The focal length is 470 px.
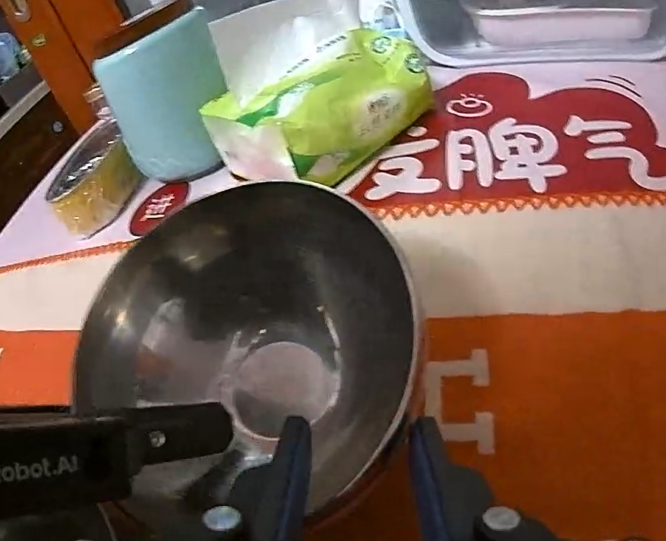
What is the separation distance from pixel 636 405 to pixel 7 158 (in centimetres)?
151.7

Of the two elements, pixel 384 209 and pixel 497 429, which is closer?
pixel 497 429

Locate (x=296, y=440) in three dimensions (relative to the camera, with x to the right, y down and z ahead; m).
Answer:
(-0.009, 0.040, 0.105)

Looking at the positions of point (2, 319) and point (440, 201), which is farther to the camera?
point (2, 319)

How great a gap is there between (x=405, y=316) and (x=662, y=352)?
0.370 feet

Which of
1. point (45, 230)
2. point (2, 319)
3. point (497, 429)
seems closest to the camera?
point (497, 429)

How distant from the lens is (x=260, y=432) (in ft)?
0.572

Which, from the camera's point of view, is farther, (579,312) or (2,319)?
(2,319)

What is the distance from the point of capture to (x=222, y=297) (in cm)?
19.2

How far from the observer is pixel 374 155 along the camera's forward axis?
12.01 inches

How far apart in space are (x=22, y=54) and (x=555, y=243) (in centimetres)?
172.6

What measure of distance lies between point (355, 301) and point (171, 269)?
7.7 cm

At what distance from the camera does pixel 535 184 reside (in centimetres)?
24.2

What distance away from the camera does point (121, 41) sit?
285 millimetres

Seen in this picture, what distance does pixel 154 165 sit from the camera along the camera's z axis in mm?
349

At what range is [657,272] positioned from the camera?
0.178 metres

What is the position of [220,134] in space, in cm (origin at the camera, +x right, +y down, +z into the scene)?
(-7.7, -9.3, 30.2)

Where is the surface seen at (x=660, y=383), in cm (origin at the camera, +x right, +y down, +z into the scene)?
(12.7, 4.2, 14.4)

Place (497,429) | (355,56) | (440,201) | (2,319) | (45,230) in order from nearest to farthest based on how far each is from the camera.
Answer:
1. (497,429)
2. (440,201)
3. (355,56)
4. (2,319)
5. (45,230)

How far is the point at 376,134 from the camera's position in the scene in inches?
11.36

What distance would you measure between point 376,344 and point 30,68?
1656mm

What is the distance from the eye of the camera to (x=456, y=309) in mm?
201

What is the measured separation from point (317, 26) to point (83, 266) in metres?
0.251
